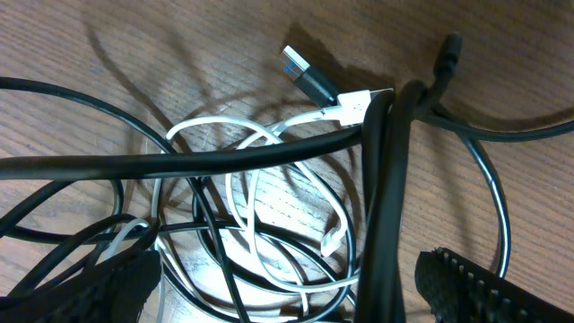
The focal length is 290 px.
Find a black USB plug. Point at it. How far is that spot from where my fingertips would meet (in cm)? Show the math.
Where the fingertips would meet: pixel (286, 265), depth ~ 9.5 cm
Black USB plug: pixel (311, 82), depth ~ 12.6 cm
Ahead = object depth - fingertip depth = 12.6 - 9.5 = 3.1 cm
Right of the fingertips ~ 1.1 cm
Down from the fingertips ~ -6.8 cm
Straight-line distance = sqrt(ahead**2 + right**2 + down**2) = sqrt(3.1**2 + 1.1**2 + (-6.8)**2) = 7.6 cm
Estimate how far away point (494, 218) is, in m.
0.15
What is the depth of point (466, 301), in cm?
7.8
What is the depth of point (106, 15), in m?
0.13
